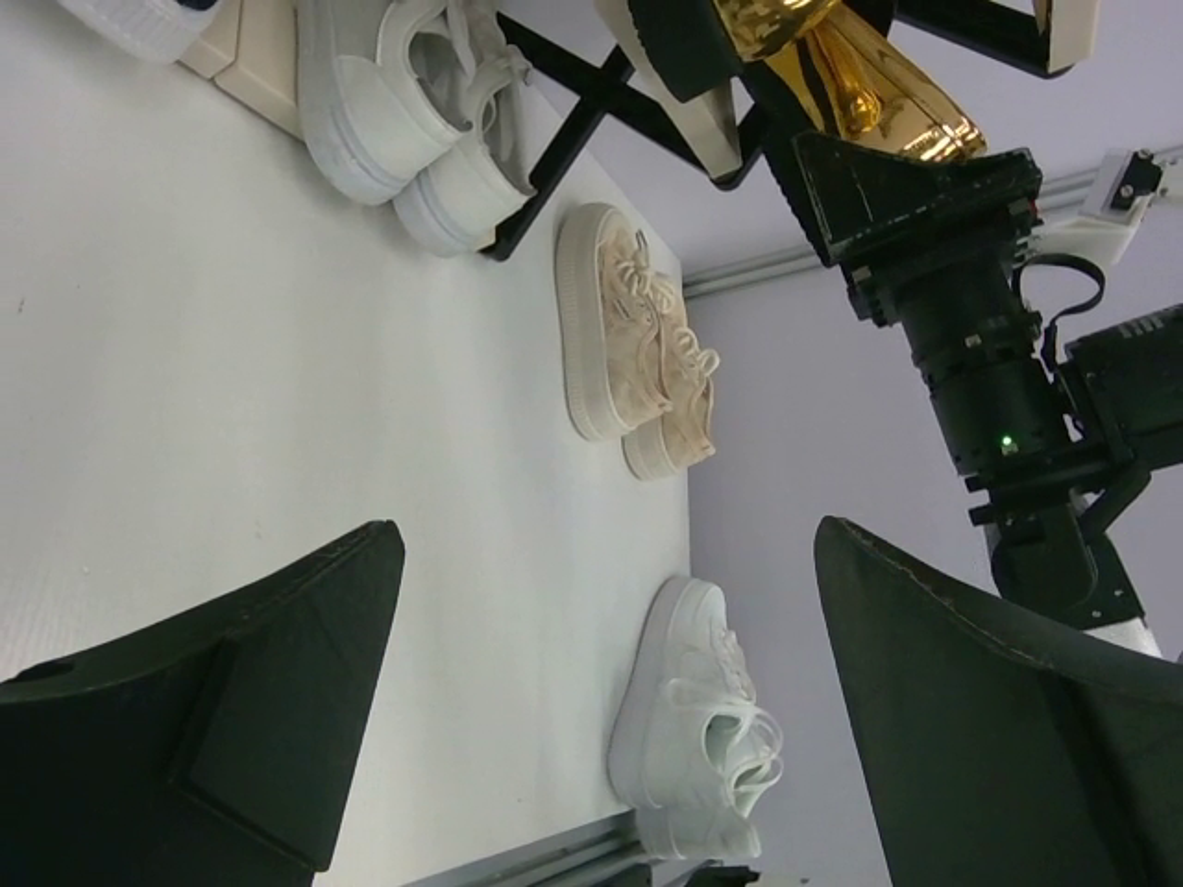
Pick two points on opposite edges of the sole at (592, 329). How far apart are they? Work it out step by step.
Real size ≈ 24.1 cm
Opposite edges: (585, 206), (599, 438)
Apparent size = √((599 − 585)² + (438 − 206)²) = 232 px
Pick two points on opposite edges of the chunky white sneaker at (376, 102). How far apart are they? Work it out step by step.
Real size ≈ 9.2 cm
Opposite edges: (298, 102), (459, 102)
Apparent size = 459 − 298 = 161 px
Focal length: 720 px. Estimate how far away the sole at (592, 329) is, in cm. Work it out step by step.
Depth = focal length × real size ÷ apparent size = 720 × 24.1 ÷ 232 = 74.8 cm
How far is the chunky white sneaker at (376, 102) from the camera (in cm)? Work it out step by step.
Depth = focal length × real size ÷ apparent size = 720 × 9.2 ÷ 161 = 41.1 cm
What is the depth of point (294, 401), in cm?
42.2
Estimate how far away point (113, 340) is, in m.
0.34
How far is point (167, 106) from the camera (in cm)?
37.5
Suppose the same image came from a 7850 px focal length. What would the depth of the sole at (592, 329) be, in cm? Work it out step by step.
Depth = focal length × real size ÷ apparent size = 7850 × 24.1 ÷ 232 = 815.5 cm
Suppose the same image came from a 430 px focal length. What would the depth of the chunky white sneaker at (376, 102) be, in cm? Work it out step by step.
Depth = focal length × real size ÷ apparent size = 430 × 9.2 ÷ 161 = 24.6 cm
